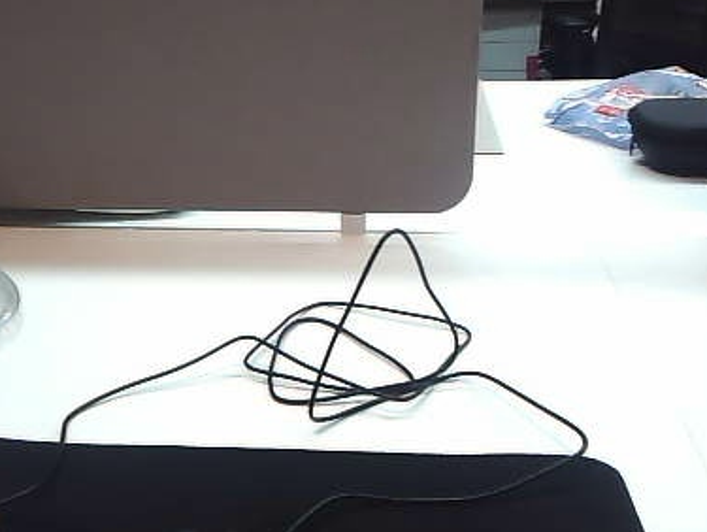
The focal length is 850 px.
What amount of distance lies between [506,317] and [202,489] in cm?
26.5

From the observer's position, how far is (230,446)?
17.84 inches

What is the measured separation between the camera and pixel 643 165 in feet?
3.09

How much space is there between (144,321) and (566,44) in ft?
10.15

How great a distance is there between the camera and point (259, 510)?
39.6 cm

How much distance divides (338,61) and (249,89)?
78 millimetres

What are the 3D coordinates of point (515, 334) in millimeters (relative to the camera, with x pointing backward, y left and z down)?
(-574, -106, 45)

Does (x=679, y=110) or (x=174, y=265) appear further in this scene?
(x=679, y=110)

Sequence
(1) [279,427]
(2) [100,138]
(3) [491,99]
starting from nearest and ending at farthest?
(1) [279,427], (2) [100,138], (3) [491,99]

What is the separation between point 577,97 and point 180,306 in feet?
2.42

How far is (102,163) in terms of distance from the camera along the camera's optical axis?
0.75 meters

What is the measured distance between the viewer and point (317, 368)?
0.53m

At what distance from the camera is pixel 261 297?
24.83 inches

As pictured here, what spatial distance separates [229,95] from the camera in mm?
712

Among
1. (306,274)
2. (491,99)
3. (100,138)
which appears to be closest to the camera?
(306,274)

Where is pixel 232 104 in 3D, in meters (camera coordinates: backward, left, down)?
(-0.715, 0.102, -0.136)

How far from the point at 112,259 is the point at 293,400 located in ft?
0.92

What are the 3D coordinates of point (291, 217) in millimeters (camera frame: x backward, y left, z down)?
(-793, 58, -45)

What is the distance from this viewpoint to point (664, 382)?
51.5 centimetres

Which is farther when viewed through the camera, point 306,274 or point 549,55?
point 549,55

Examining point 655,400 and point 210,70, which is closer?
point 655,400

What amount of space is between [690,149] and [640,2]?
2.21 metres

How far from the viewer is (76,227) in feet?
2.56
